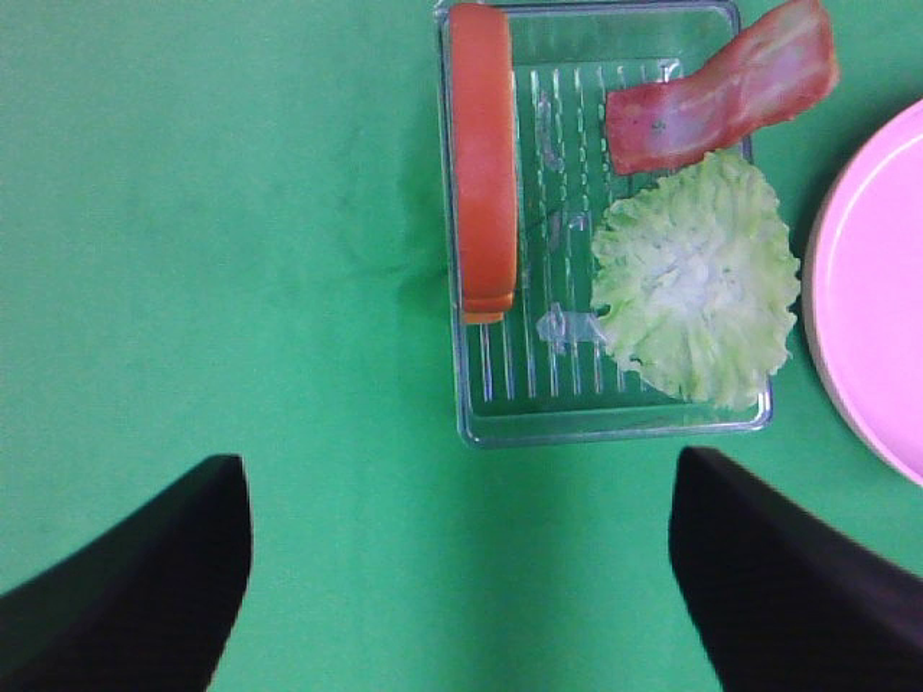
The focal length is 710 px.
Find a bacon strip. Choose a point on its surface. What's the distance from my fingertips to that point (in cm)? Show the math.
Where the fingertips would meet: pixel (458, 501), depth ~ 12.1 cm
Bacon strip: pixel (776, 68), depth ~ 28.7 cm
Ahead = object depth - fingertip depth = 28.7 - 12.1 = 16.6 cm
Right of the fingertips ~ 12.7 cm
Down from the fingertips ~ -13.0 cm
Straight-line distance = sqrt(ahead**2 + right**2 + down**2) = sqrt(16.6**2 + 12.7**2 + (-13.0)**2) = 24.6 cm
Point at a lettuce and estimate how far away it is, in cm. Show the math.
Location: (697, 287)
Edges: (696, 165), (696, 401)
Apparent span = 401 - 165 = 236 px
Real span ~ 11.1 cm
Distance from the camera = focal length * real span / apparent span = 710 * 11.1 / 236 = 33.4 cm
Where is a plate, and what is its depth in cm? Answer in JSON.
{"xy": [863, 267], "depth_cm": 35.1}
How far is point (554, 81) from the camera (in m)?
0.35
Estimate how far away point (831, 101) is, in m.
0.36
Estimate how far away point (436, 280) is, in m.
0.34
